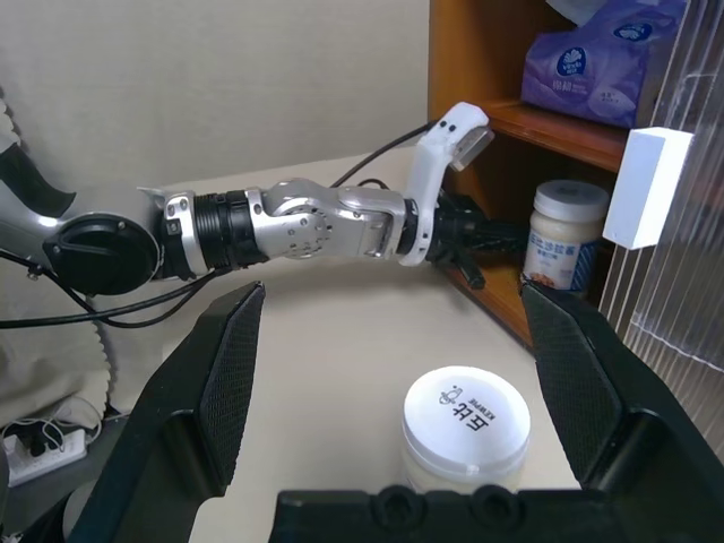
<question>Compute the depth of the spot at pixel [60, 407] in camera coordinates. Give it in inches. Answer in a sentence.</question>
<answer>Measured from the camera, the spot at pixel [60, 407] is 39.0 inches away.</answer>
<question>Which is at less depth: the spot at pixel [84, 354] or the spot at pixel [612, 89]? Answer in a sentence.</question>
<answer>Of the spot at pixel [84, 354] and the spot at pixel [612, 89], the one in front from the camera's view is the spot at pixel [612, 89].</answer>
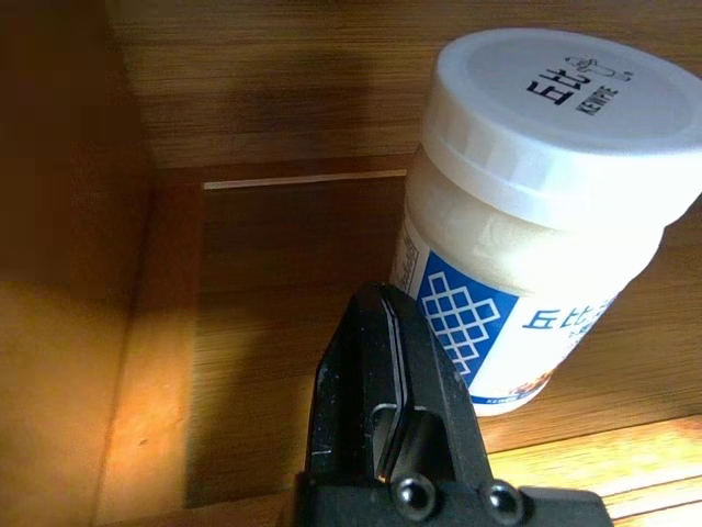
<question>Compute the depth of the spot at pixel [171, 276] in camera coordinates. Give it in inches. Answer in a sentence.</question>
<answer>Measured from the camera, the spot at pixel [171, 276] is 7.1 inches away.</answer>
<question>Which is at less depth: the spot at pixel [667, 109] or the spot at pixel [154, 378]? Answer in a sentence.</question>
<answer>Of the spot at pixel [667, 109] and the spot at pixel [154, 378], the one in front from the camera's view is the spot at pixel [667, 109].</answer>
